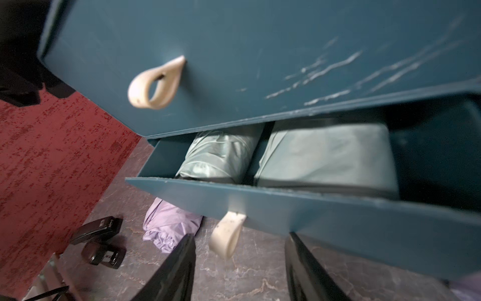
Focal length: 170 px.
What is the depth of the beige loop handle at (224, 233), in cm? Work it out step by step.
Actual size ≈ 1.6 cm
Edges: (213, 229), (238, 238)
Size in the image = sqrt((238 - 213)^2 + (238 - 229)^2) = 27 px
Distance = focal length * actual size / size in the image = 170 * 1.6 / 27 = 10.1 cm
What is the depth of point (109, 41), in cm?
7.2
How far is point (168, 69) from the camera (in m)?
0.07
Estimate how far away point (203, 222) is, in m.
0.25
